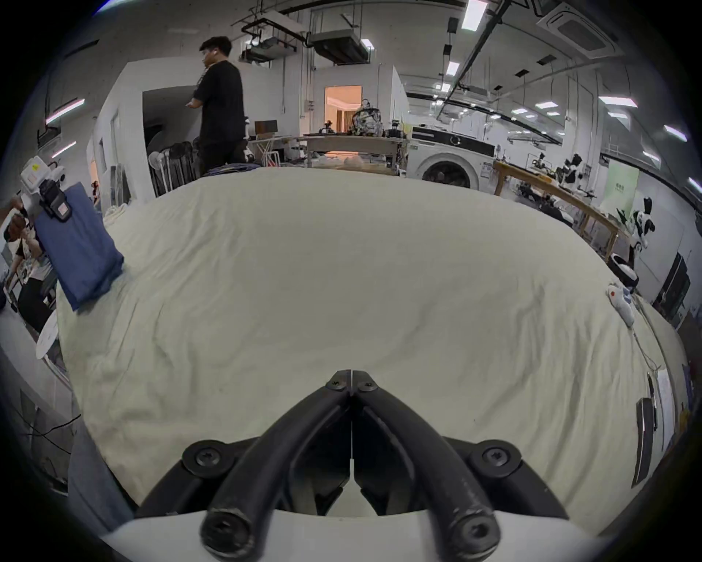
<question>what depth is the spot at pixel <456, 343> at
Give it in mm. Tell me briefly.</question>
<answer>Along the camera's viewing axis, the spot at pixel <456, 343> is 198 millimetres out.</answer>
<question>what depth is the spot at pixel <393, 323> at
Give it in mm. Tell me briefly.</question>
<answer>Along the camera's viewing axis, the spot at pixel <393, 323> is 219 millimetres out.</answer>
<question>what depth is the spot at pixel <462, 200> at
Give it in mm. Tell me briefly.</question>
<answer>Along the camera's viewing axis, the spot at pixel <462, 200> is 618 millimetres out.</answer>
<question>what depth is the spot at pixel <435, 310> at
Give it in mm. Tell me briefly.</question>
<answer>Along the camera's viewing axis, the spot at pixel <435, 310> is 234 millimetres out.</answer>
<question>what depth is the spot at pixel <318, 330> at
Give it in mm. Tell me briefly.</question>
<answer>Along the camera's viewing axis, the spot at pixel <318, 330> is 209 millimetres out.</answer>
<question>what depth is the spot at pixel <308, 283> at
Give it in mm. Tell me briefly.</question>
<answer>Along the camera's viewing axis, the spot at pixel <308, 283> is 263 millimetres out.</answer>
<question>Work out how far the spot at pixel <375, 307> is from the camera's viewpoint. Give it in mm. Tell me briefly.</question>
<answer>In camera coordinates, the spot at pixel <375, 307> has a depth of 236 millimetres.</answer>
